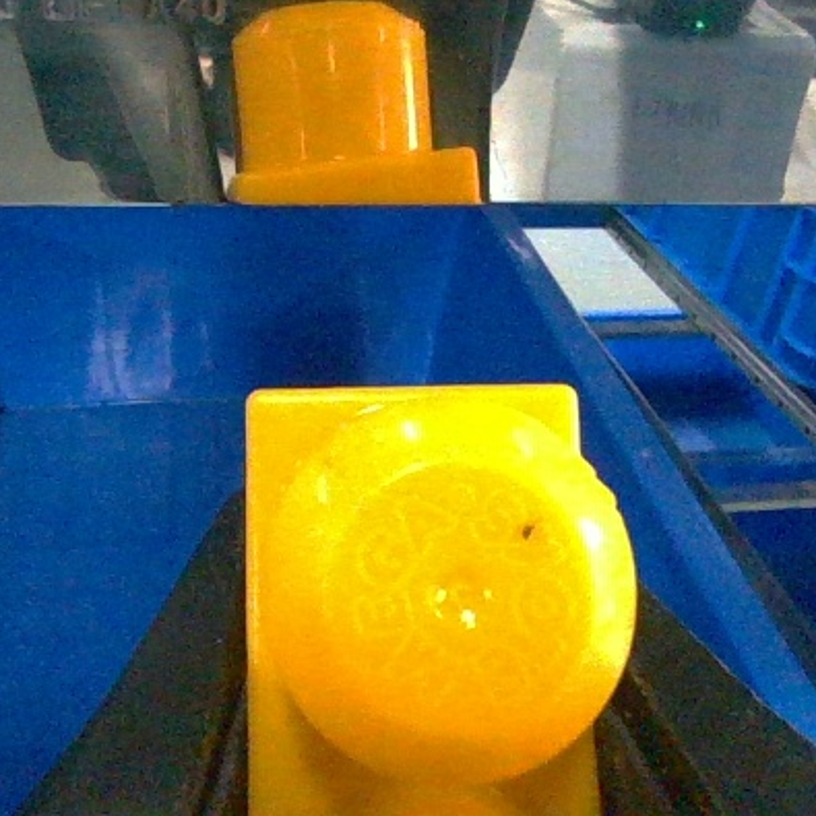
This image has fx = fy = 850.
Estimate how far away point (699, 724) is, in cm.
6.3
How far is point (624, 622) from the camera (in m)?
0.063
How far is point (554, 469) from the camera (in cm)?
6.5
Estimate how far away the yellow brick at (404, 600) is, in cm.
6.7
